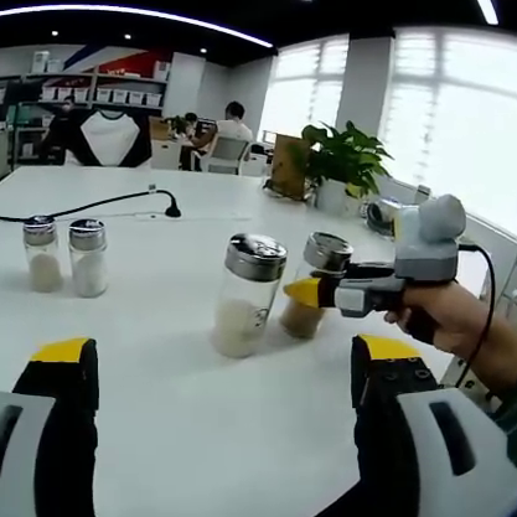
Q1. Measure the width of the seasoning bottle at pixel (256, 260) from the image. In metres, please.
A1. 0.046 m

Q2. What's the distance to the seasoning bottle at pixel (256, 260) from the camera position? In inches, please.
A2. 8.2 in

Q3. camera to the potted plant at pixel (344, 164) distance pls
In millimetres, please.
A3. 863 mm

